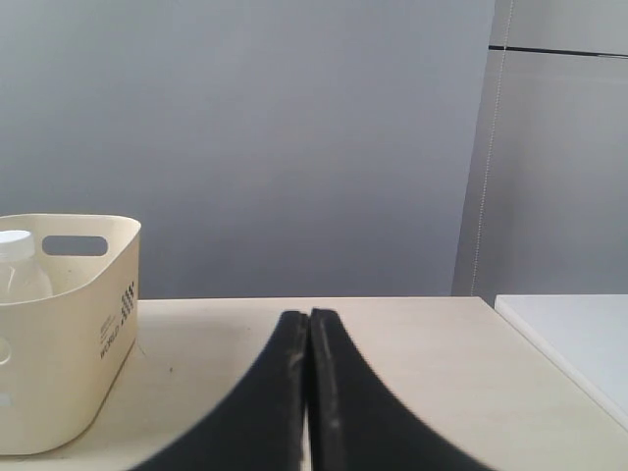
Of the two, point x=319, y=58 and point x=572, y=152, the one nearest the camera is point x=319, y=58.
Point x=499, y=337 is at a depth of 62.6 cm.
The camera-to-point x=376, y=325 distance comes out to 64.1 cm.
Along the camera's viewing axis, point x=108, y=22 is 82.8 cm out.
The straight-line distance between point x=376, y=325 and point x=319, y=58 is 48.7 cm.
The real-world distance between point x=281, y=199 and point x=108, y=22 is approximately 42.7 cm.
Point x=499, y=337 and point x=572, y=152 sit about 56.4 cm from each other.
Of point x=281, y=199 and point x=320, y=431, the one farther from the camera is point x=281, y=199.
